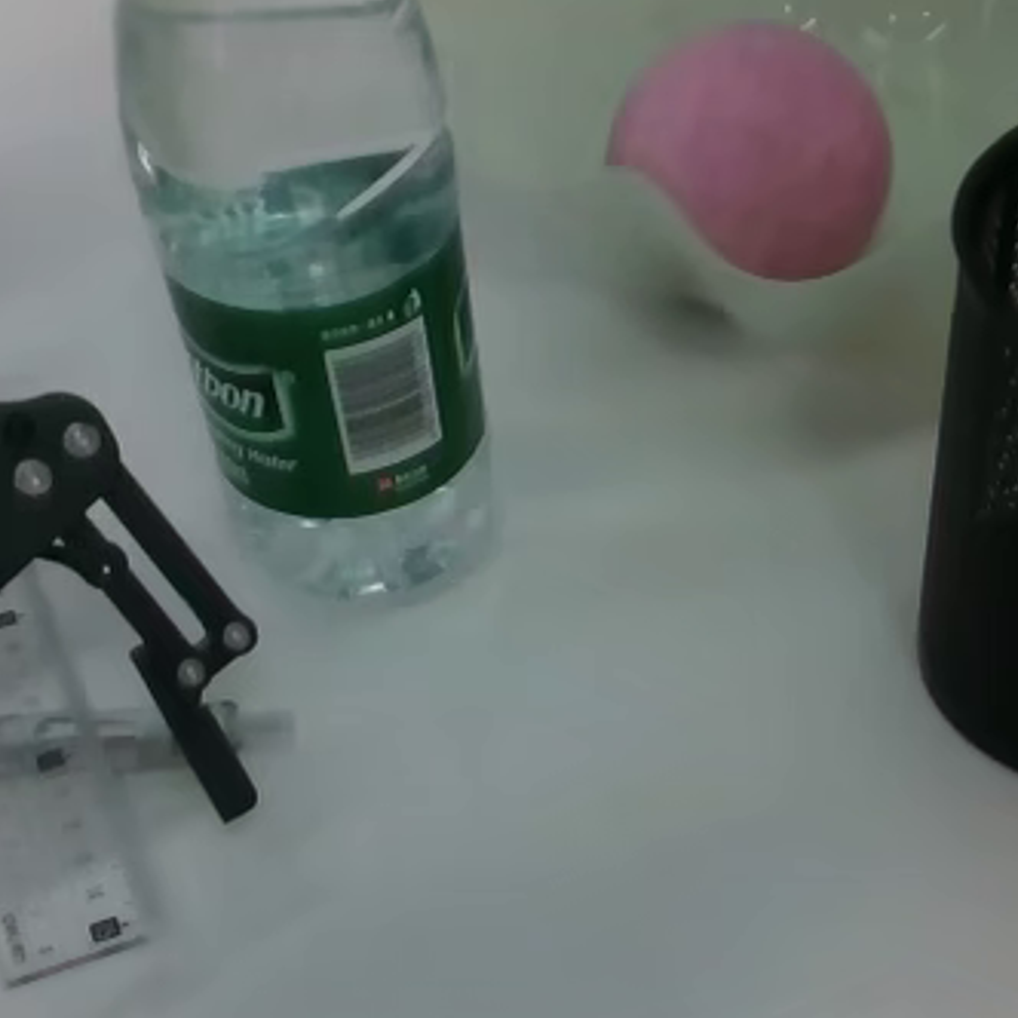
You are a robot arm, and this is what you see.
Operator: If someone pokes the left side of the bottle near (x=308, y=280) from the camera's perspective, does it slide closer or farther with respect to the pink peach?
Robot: Closer
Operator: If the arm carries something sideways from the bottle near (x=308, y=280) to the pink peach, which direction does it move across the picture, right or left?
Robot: Right
